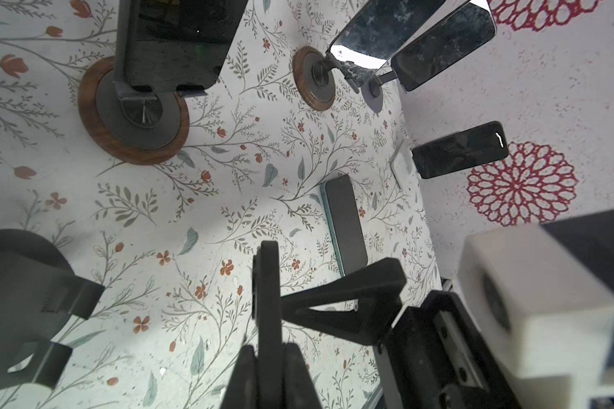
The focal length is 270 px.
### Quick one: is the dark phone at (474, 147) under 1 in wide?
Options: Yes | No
No

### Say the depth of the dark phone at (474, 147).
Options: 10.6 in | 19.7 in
19.7 in

